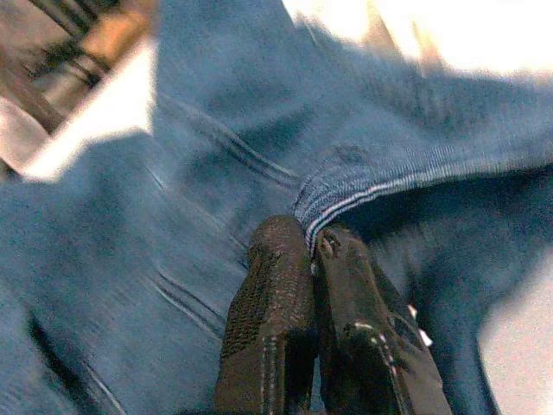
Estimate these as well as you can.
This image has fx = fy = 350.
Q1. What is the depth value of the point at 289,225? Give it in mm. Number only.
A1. 86

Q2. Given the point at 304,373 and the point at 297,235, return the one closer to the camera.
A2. point at 304,373

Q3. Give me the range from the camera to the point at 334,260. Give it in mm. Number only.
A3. 73

